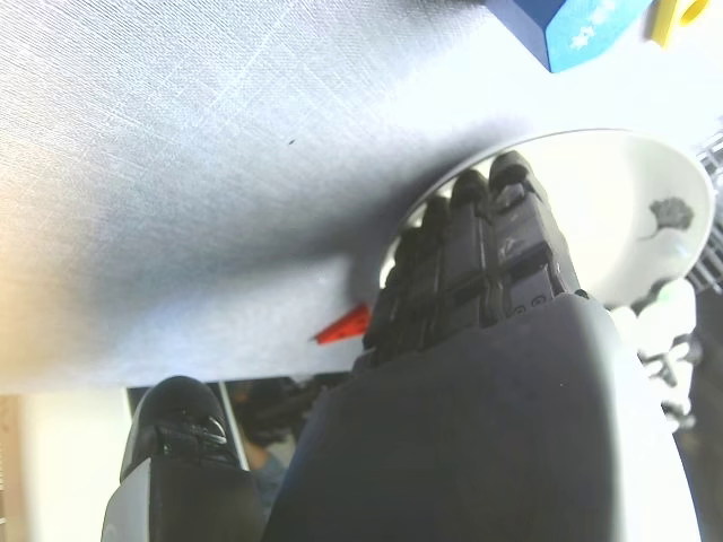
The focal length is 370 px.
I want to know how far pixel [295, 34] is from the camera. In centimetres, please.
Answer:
9.1 centimetres or so.
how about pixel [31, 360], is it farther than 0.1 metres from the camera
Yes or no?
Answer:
yes
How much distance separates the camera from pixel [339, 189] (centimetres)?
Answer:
Around 15.3 centimetres.
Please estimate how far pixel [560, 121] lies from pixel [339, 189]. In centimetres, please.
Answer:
11.4 centimetres or so.
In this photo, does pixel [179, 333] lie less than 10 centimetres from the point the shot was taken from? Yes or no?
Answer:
no
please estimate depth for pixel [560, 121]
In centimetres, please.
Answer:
Maybe 17.9 centimetres.
